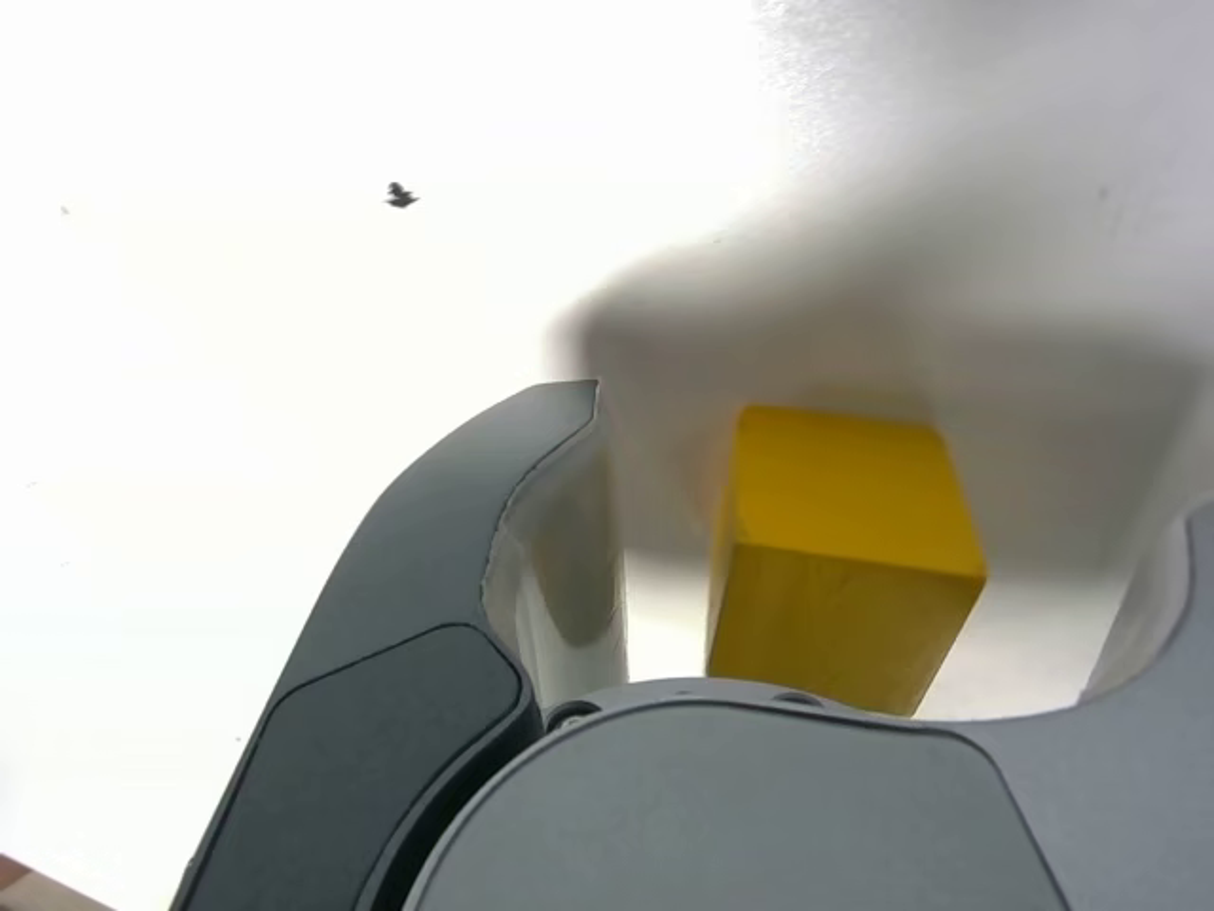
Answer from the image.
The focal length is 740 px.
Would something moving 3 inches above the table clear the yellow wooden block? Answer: Yes.
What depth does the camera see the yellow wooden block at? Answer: 4.6 inches.
